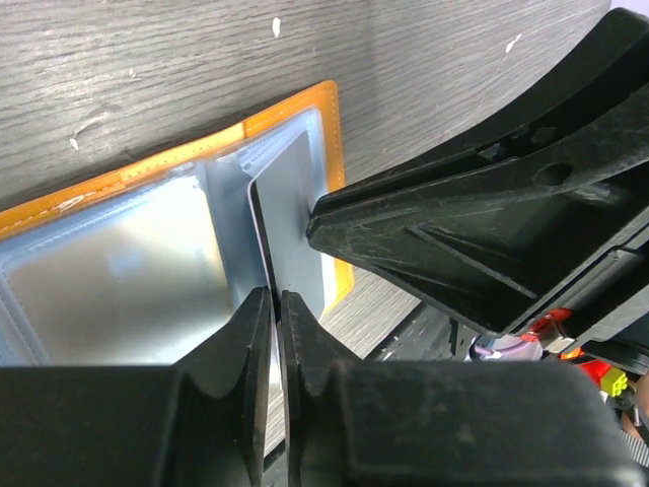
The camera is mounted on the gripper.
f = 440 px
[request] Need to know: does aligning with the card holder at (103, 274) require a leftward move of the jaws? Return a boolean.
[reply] True
